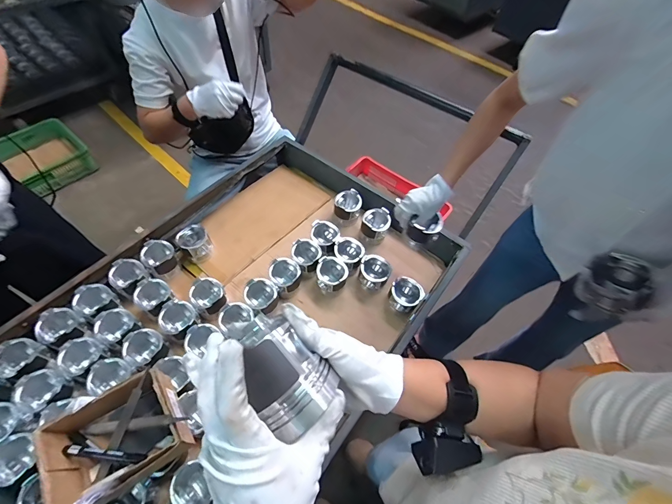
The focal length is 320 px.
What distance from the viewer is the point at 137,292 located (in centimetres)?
79.8

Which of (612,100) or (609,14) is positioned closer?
(609,14)

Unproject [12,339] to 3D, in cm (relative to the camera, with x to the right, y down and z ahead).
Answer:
(-70.8, 19.2, 71.0)

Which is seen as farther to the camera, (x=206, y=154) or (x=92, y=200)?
(x=92, y=200)

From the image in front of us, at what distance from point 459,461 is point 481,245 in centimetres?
192.0

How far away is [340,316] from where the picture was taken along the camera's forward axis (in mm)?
882

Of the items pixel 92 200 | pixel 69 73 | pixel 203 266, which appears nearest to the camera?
pixel 203 266

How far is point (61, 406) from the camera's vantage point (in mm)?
643

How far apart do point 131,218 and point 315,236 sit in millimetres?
1627

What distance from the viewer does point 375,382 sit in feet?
0.98

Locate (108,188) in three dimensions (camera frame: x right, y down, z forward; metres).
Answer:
(-1.363, -0.380, 1.937)

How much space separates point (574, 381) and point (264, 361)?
312mm

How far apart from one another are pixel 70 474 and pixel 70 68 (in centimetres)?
252.8

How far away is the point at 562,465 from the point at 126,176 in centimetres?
235.4

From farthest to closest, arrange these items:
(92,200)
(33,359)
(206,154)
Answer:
(92,200) → (206,154) → (33,359)

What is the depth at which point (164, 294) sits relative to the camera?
827mm

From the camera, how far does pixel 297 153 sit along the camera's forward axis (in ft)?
3.76

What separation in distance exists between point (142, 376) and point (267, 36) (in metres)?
2.58

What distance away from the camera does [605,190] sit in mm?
503

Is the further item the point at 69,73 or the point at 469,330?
the point at 69,73

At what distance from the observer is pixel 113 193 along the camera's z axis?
6.411ft

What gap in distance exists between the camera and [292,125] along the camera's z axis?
2.21 meters

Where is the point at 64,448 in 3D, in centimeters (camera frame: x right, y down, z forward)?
(-47.4, 34.3, 56.5)
